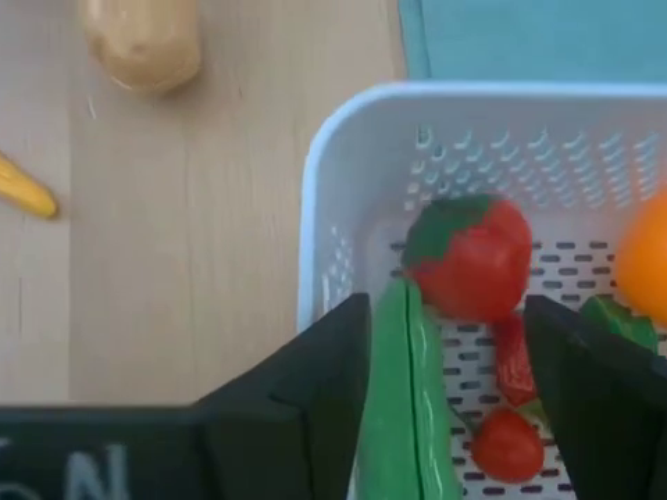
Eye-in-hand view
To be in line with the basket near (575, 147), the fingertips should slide 4cm right.
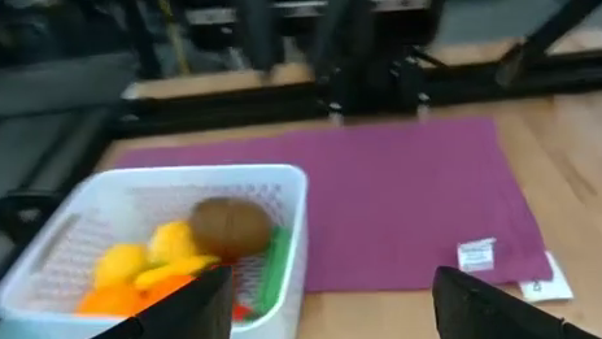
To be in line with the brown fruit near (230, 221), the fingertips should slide 6cm left.
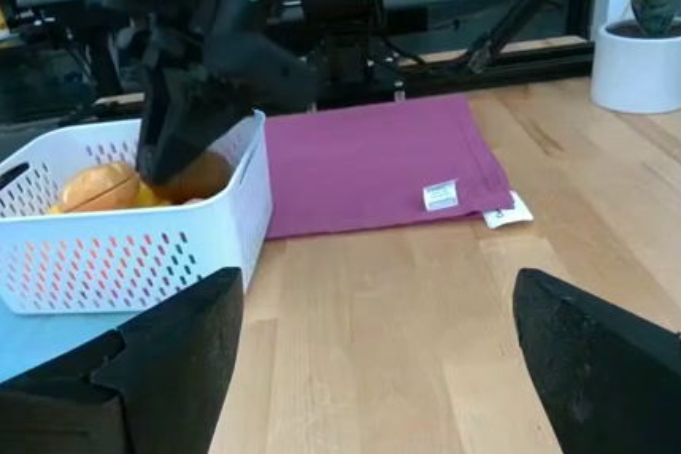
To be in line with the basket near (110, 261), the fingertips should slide 15cm left.
